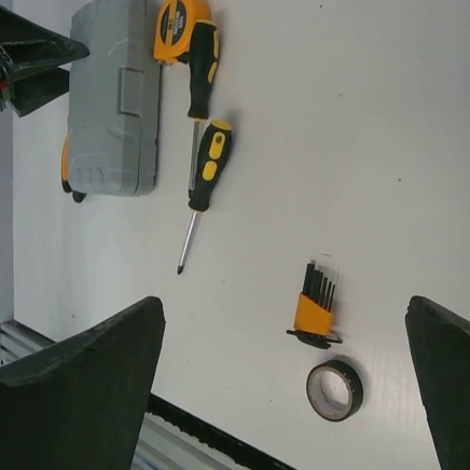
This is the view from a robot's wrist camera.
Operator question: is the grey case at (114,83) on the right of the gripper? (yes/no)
no

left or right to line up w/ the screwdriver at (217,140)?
left

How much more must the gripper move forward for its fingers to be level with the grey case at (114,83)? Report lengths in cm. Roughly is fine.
30 cm

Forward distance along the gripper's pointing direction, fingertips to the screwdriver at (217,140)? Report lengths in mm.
218 mm

